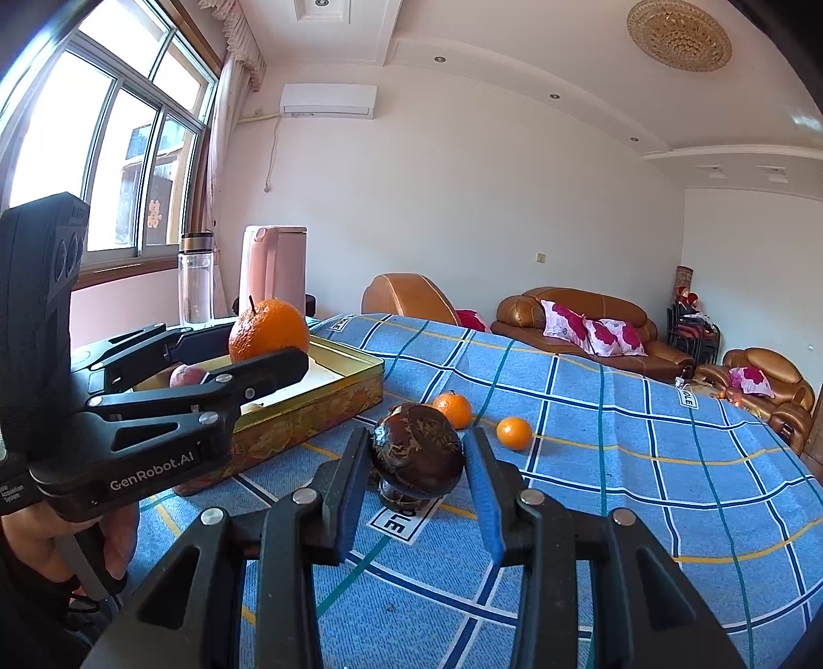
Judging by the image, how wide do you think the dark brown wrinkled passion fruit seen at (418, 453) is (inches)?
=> 1.4 inches
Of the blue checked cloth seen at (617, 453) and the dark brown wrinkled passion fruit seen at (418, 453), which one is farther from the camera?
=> the blue checked cloth
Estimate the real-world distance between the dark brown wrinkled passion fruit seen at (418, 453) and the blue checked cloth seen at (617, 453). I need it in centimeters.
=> 30.2 centimeters
